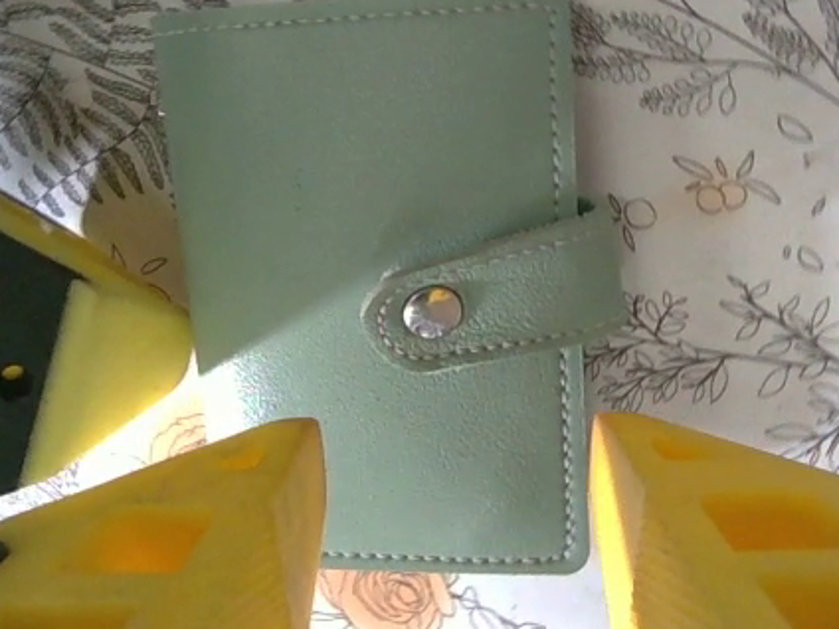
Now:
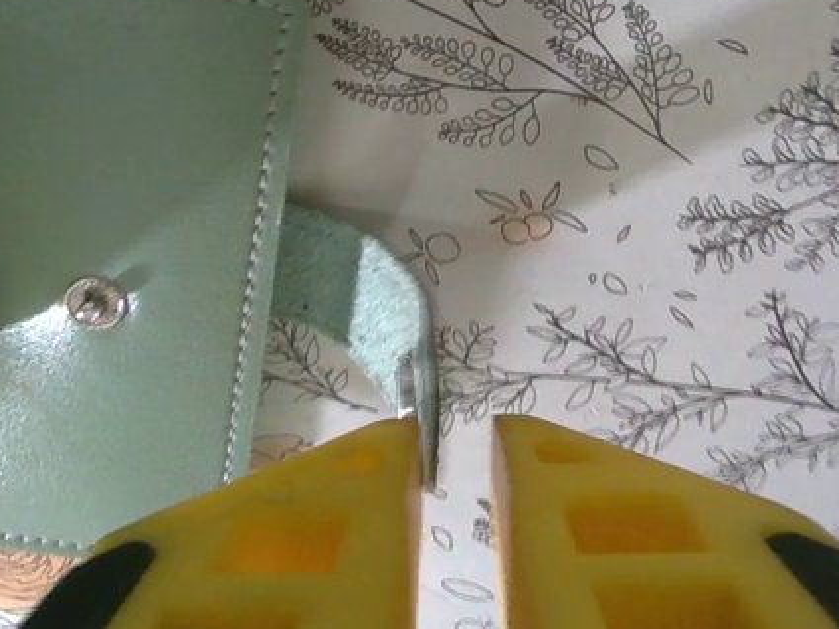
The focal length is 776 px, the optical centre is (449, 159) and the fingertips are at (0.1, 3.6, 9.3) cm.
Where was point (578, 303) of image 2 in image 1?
[772, 278]
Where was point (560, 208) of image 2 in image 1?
[755, 178]
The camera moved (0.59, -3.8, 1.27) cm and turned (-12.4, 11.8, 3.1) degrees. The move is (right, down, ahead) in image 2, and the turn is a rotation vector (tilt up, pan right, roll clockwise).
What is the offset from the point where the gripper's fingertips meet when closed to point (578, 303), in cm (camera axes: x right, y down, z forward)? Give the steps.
Match in image 1: (772, 278)
Lens distortion: small
With the camera's turn undone = (772, 278) rotated by (12.4, -11.8, -3.1) degrees = (596, 94)
Shift in y = 94 − 303 = -209 px
Pixels from centre = 94 − 159 = -65 px
Depth = (focal length × move down − pixels from centre × move ahead) / shift = (776 × (-3.8) − (-65) × 1.27) / (-209) = (-2948.8 − (-82.55)) / (-209) = -2866.25 / (-209) = 13.7 cm
Right of the camera = (x − centre x) × depth / focal length = (578 − 449) × 13.7 / 776 = 2.3 cm
Down from the camera = (y − centre y) × depth / focal length = (303 − 159) × 13.7 / 776 = 2.5 cm
From the fingertips = (right, down, depth) − fingertips = (2.3, 2.5, 13.7) − (0.1, 3.6, 9.3) = (2.2, -1.1, 4.4) cm
Between the fingers? no
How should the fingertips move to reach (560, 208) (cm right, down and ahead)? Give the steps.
Match in image 1: (755, 178)
Lens distortion: small
With the camera's turn undone = (755, 178) rotated by (12.4, -11.8, -3.1) degrees = (582, 0)
Shift in y = 0 − 208 = -208 px
Pixels from centre = 0 − 159 = -159 px
Depth = (focal length × move down − pixels from centre × move ahead) / shift = (776 × (-3.8) − (-159) × 1.27) / (-208) = (-2948.8 − (-201.93)) / (-208) = -2746.87 / (-208) = 13.2 cm
Right of the camera = (x − centre x) × depth / focal length = (560 − 449) × 13.2 / 776 = 1.9 cm
Down from the camera = (y − centre y) × depth / focal length = (208 − 159) × 13.2 / 776 = 0.8 cm
From the fingertips = (right, down, depth) − fingertips = (1.9, 0.8, 13.2) − (0.1, 3.6, 9.3) = (1.8, -2.8, 3.9) cm
Between the fingers? no
